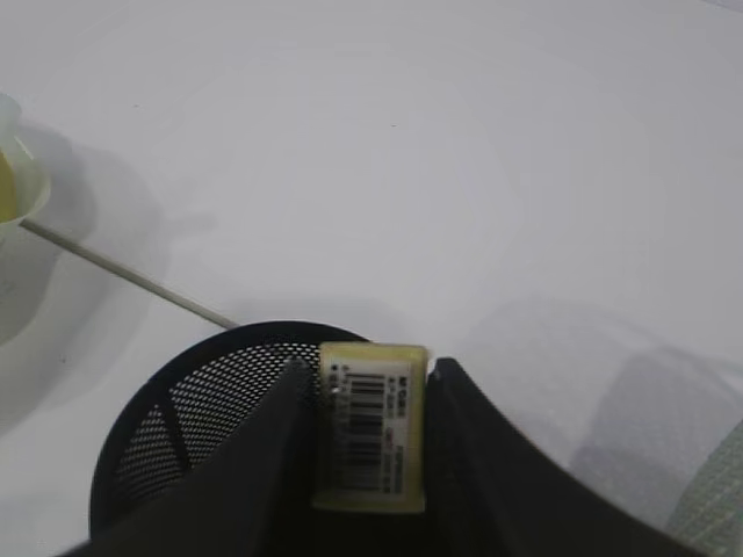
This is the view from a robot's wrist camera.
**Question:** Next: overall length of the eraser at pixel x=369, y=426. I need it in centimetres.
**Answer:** 3.1 centimetres.

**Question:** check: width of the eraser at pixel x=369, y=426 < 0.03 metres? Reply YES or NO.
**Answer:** YES.

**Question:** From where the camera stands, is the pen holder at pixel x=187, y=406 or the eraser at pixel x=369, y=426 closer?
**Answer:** The eraser.

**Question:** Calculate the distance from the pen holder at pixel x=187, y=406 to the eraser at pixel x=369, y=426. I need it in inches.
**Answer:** 2.8 inches.

